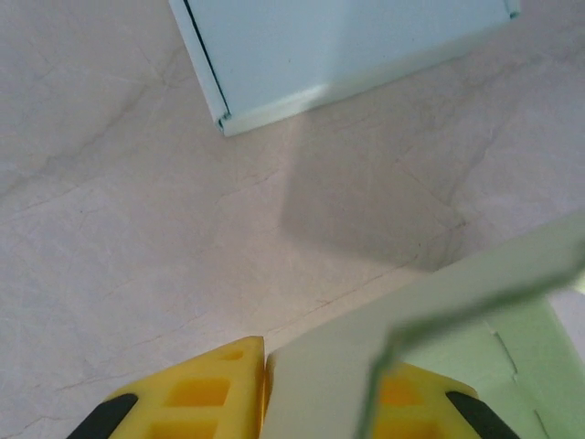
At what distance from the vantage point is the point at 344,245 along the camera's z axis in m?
0.209

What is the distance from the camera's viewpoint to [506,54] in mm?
214

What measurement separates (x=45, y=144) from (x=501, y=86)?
0.847 feet

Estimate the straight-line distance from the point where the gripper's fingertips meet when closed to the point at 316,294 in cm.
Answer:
11.7

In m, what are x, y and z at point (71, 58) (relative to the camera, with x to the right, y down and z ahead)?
(-0.109, -0.082, 0.179)

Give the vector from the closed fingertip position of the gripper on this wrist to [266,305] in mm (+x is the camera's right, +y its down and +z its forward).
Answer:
(-13, 13, 112)

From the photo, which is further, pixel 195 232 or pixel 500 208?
pixel 500 208

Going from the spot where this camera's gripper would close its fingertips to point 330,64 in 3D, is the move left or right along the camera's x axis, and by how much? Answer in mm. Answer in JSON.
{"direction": "right", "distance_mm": 18}

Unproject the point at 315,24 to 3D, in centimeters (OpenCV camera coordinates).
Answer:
(1.2, -8.5, 15.5)

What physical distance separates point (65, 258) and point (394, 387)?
0.181 metres

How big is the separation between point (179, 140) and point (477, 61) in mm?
179

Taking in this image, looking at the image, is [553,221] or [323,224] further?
[553,221]

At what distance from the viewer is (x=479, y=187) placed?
21.8 cm

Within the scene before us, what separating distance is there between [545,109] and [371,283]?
0.502ft

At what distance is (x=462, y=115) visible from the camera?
213 mm

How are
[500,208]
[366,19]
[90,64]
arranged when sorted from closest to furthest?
1. [366,19]
2. [90,64]
3. [500,208]

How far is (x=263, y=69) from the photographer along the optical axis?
15.3cm

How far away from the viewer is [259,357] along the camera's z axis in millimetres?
78

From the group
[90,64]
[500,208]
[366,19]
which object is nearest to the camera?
[366,19]

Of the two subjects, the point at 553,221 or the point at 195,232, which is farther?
the point at 553,221

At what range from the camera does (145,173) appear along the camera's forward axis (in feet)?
0.620

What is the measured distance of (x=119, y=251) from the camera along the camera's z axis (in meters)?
0.190

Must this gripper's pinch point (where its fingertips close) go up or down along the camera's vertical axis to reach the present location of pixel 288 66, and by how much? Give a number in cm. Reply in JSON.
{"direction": "up", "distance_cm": 10.2}

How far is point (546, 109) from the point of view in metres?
0.221

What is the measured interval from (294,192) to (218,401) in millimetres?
141

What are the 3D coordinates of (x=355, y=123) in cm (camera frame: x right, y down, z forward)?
(3.8, -5.5, 20.3)

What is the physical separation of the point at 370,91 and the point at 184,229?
0.129 metres
